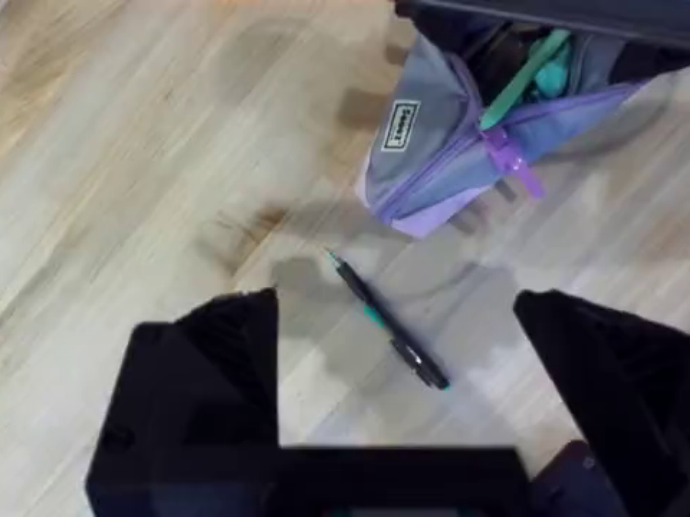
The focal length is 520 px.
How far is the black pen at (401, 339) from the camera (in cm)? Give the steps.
Real span ≈ 14.1 cm
Edges: (329, 252), (443, 389)
Span in pixels = √((443 - 329)² + (389 - 252)²) = 178 px
Depth = focal length × real span / span in pixels = 520 × 14.1 / 178 = 41.2 cm
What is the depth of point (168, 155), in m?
0.453
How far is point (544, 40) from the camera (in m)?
0.349
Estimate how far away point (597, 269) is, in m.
0.406
